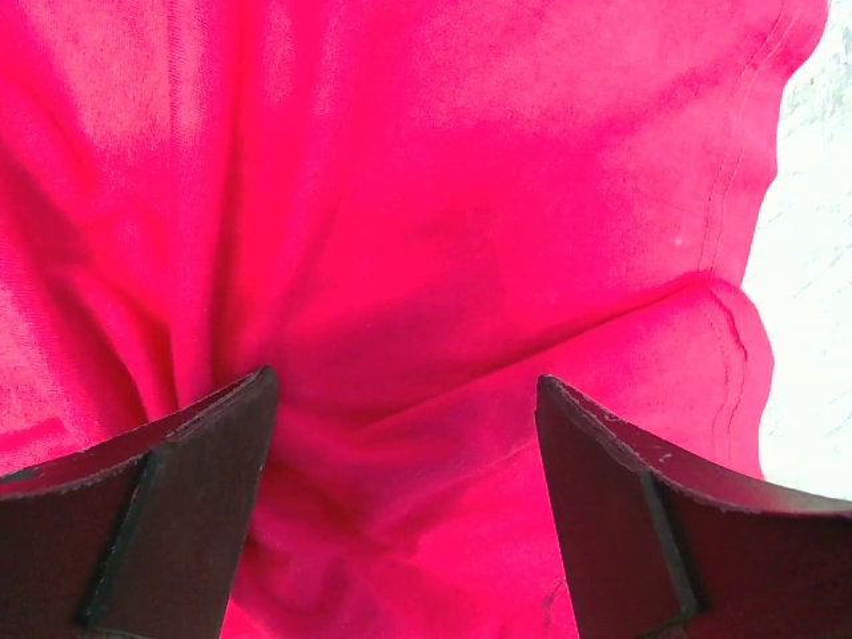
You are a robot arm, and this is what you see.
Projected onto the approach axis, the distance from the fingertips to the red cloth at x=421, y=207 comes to 46 mm.
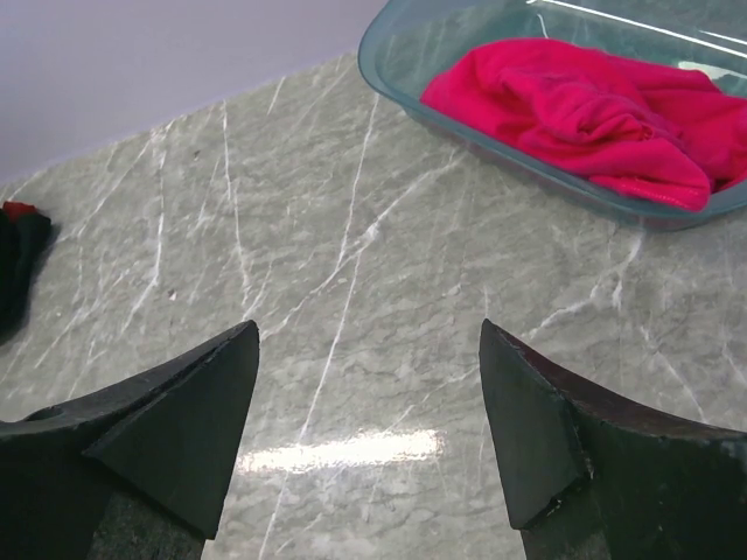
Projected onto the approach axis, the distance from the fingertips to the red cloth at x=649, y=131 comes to 168 mm.
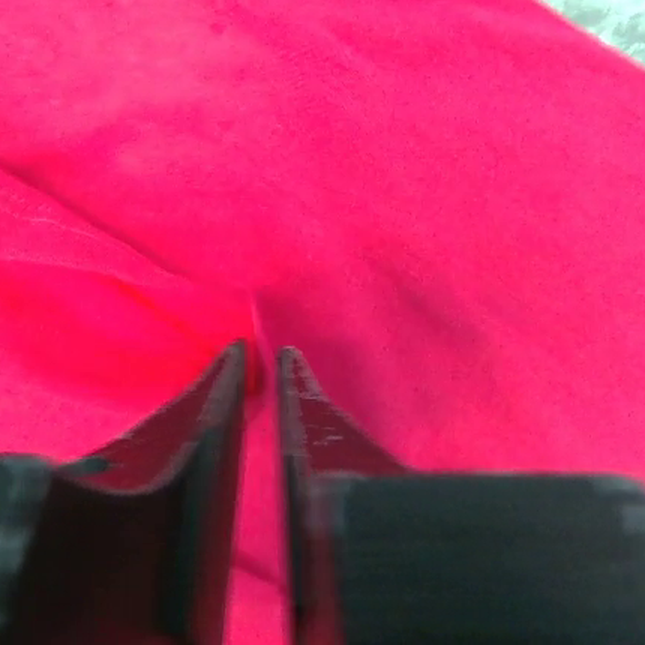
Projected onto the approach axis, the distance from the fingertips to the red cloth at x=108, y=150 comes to 64 mm.
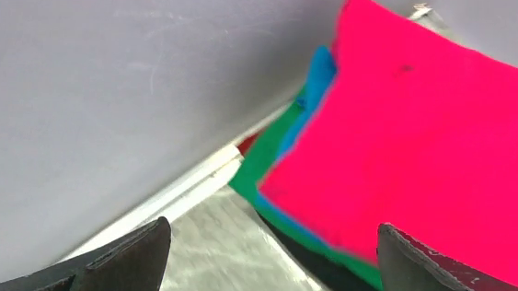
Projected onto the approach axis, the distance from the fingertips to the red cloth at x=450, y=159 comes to 123 mm.
